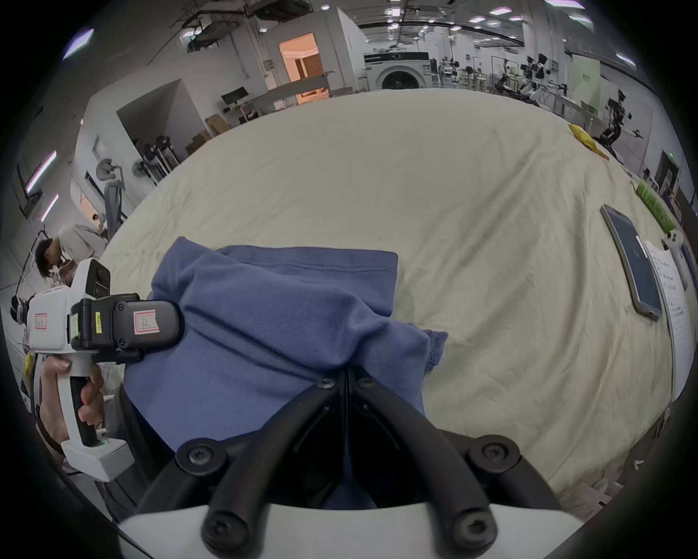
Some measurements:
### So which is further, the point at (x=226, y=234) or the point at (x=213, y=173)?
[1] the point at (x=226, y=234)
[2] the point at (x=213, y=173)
[2]

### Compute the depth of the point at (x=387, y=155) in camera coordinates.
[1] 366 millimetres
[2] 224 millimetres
[2]

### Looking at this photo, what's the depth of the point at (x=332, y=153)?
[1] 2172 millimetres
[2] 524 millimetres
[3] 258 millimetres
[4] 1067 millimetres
[3]

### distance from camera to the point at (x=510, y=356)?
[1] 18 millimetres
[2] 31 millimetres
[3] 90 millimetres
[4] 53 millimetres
[3]

